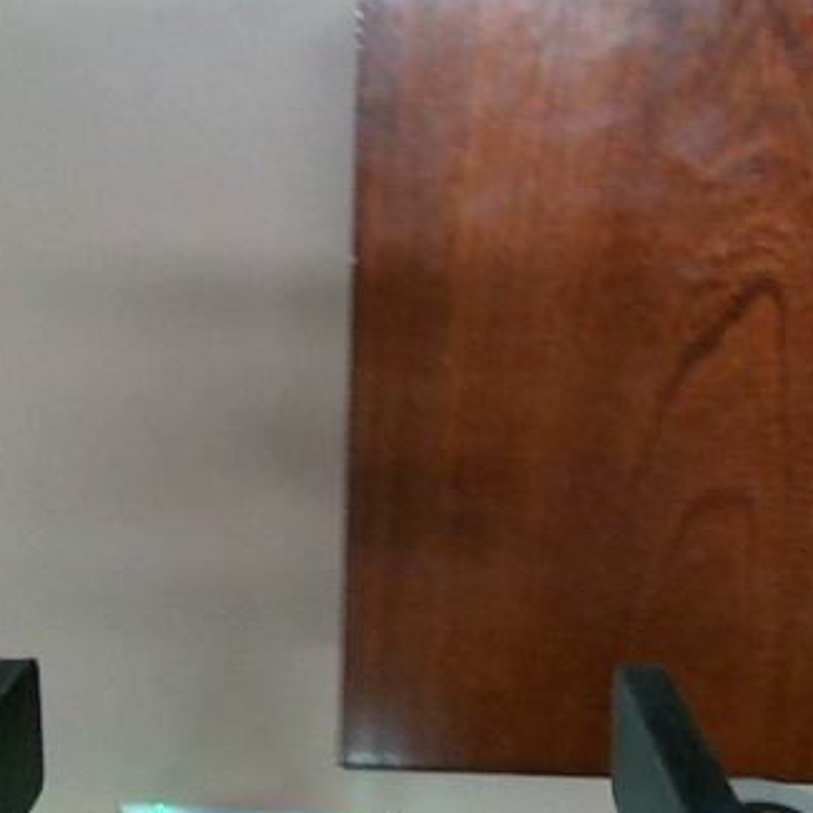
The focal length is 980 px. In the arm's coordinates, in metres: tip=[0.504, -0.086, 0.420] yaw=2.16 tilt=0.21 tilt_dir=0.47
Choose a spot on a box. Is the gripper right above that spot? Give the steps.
Box: at (683, 360)
Going straight down, the gripper lands at: (378, 313)
Offset right in the picture ≈ 0.118 m
Offset up in the picture ≈ -0.020 m
Picture right, in the arm's axes = (cos(yaw), sin(yaw)) = (cos(2.16), sin(2.16)) = (-0.556, 0.831)
Picture up, in the arm's axes = (-sin(yaw), cos(yaw)) = (-0.831, -0.556)
Move = offset right × picture right + offset up × picture up = 0.118 × (-0.556, 0.831) + (-0.020) × (-0.831, -0.556) = (-0.049, 0.109) m
Target = tip + move = (0.504, -0.086) + (-0.049, 0.109) = (0.455, 0.023) m
Length of the move = √((-0.049)² + 0.109²) = 0.120 m
Lined up (within 0.02 m)? 0.120 ≥ 0.02, so no
